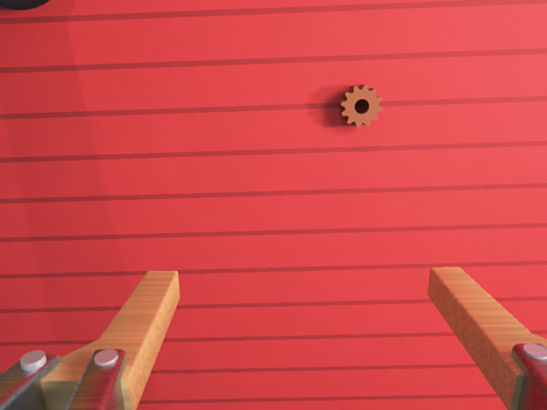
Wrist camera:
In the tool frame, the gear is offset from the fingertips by 2.6 inches right, 1.4 inches up and 8.6 inches forward.
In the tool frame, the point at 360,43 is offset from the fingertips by 2.4 inches right, 3.3 inches up and 9.2 inches forward.
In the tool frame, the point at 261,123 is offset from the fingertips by 0.7 inches left, 0.8 inches up and 9.2 inches forward.
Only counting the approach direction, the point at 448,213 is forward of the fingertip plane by 9.0 inches.
